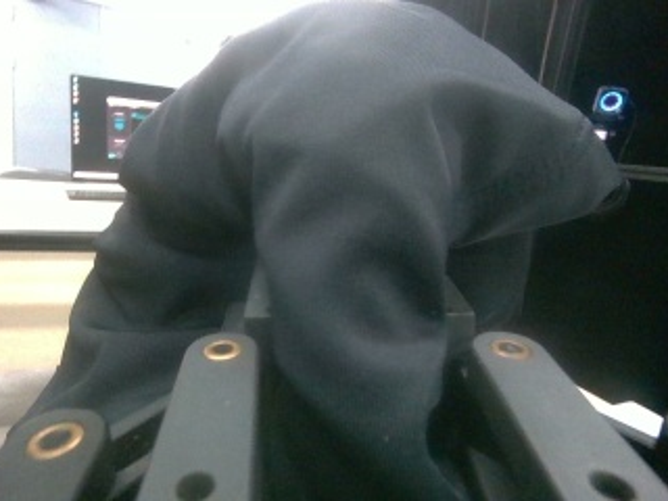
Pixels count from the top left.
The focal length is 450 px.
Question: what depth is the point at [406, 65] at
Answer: 8 cm

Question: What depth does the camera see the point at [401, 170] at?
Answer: 7 cm

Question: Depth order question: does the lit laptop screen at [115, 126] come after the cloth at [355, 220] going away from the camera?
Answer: Yes

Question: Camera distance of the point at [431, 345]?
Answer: 7 cm

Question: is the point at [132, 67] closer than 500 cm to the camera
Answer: Yes

